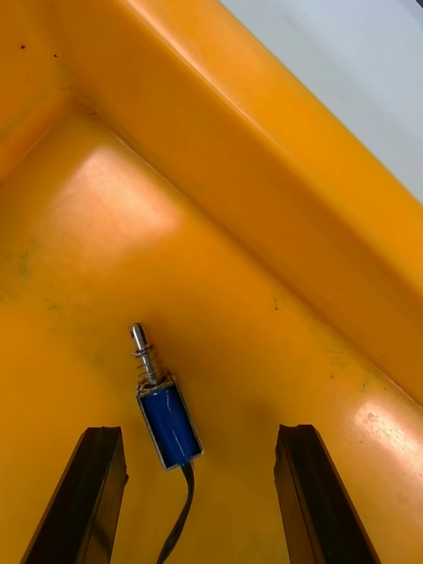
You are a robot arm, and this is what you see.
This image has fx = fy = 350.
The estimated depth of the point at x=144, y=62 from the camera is 0.08 meters.
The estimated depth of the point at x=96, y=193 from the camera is 0.13 meters.
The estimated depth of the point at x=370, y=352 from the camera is 0.14 meters.
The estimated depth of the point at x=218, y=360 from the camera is 0.14 meters.
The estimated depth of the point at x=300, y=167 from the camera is 0.07 meters.
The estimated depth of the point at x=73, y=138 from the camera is 0.13 meters.
